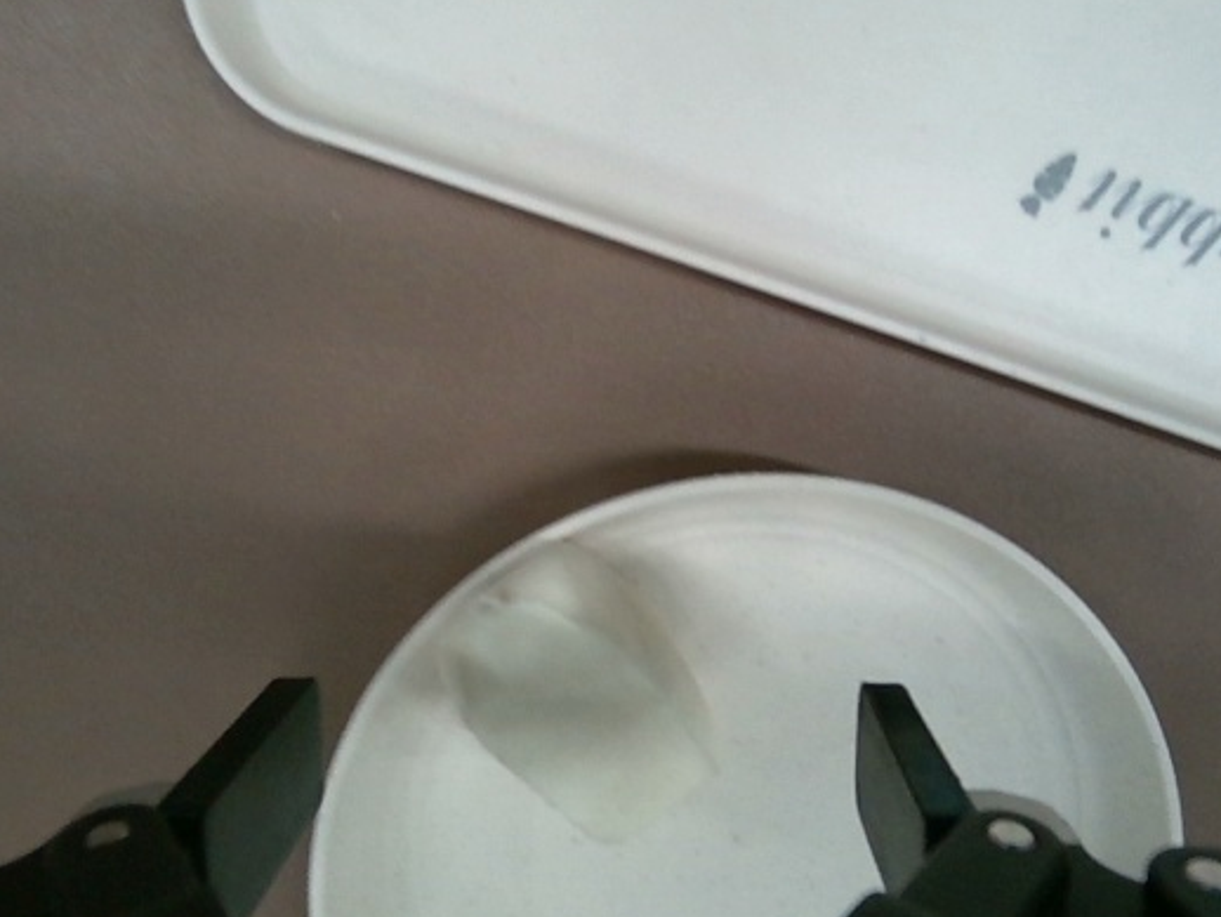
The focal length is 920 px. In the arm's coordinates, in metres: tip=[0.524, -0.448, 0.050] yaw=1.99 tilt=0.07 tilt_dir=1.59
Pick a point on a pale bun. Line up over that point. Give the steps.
Pale bun: pixel (592, 708)
Going straight down, the gripper lands at: (589, 660)
Offset right in the image ≈ 0.000 m
Offset up in the image ≈ -0.011 m
Image right, in the arm's axes = (cos(yaw), sin(yaw)) = (cos(1.99), sin(1.99)) = (-0.407, 0.913)
Image up, in the arm's axes = (-sin(yaw), cos(yaw)) = (-0.913, -0.407)
Move = offset right · image right + offset up · image up = 0.000 · (-0.407, 0.913) + (-0.011) · (-0.913, -0.407) = (0.010, 0.004) m
New position = tip + move = (0.524, -0.448) + (0.010, 0.004) = (0.534, -0.444) m
Distance to move = √(0.010² + 0.004²) = 0.011 m
Lined up to begin with (within 0.02 m)? 0.011 < 0.02, so yes
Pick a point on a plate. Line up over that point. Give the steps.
Plate: pixel (967, 665)
Going straight down, the gripper lands at: (589, 660)
Offset right in the image ≈ 0.091 m
Offset up in the image ≈ -0.013 m
Image right, in the arm's axes = (cos(yaw), sin(yaw)) = (cos(1.99), sin(1.99)) = (-0.407, 0.913)
Image up, in the arm's axes = (-sin(yaw), cos(yaw)) = (-0.913, -0.407)
Move = offset right · image right + offset up · image up = 0.091 · (-0.407, 0.913) + (-0.013) · (-0.913, -0.407) = (-0.025, 0.088) m
New position = tip + move = (0.524, -0.448) + (-0.025, 0.088) = (0.499, -0.360) m
Distance to move = √((-0.025)² + 0.088²) = 0.091 m
Lined up to begin with (within 0.02 m)? 0.091 ≥ 0.02, so no
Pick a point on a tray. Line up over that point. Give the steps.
Tray: pixel (828, 76)
Going straight down, the gripper lands at: (589, 660)
Offset right in the image ≈ 0.056 m
Offset up in the image ≈ 0.126 m
Image right, in the arm's axes = (cos(yaw), sin(yaw)) = (cos(1.99), sin(1.99)) = (-0.407, 0.913)
Image up, in the arm's axes = (-sin(yaw), cos(yaw)) = (-0.913, -0.407)
Move = offset right · image right + offset up · image up = 0.056 · (-0.407, 0.913) + 0.126 · (-0.913, -0.407) = (-0.138, 0.000) m
New position = tip + move = (0.524, -0.448) + (-0.138, 0.000) = (0.386, -0.448) m
Distance to move = √((-0.138)² + 0.000²) = 0.138 m
Lined up to begin with (within 0.02 m)? 0.138 ≥ 0.02, so no
